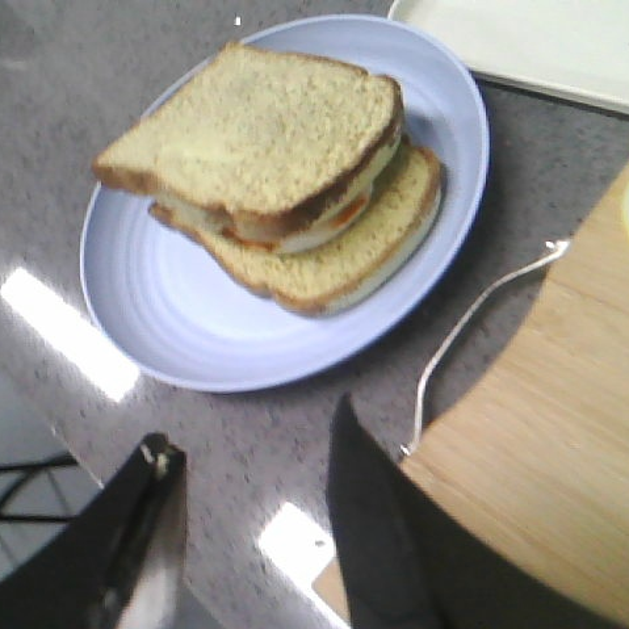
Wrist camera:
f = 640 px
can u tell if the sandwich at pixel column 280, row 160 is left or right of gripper right
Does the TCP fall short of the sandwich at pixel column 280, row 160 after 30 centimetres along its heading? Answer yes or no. No.
